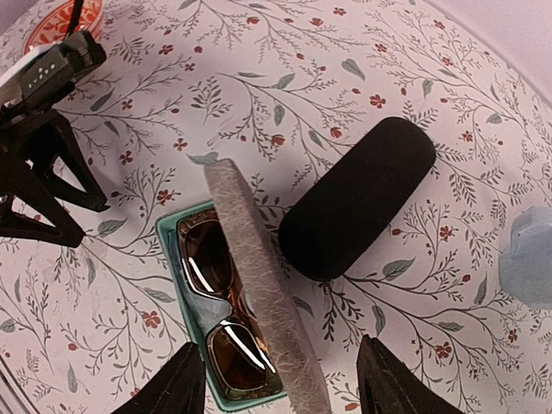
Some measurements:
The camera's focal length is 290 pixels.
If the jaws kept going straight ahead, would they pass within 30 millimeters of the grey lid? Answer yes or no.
Yes.

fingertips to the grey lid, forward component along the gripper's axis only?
Roughly 59 millimeters.

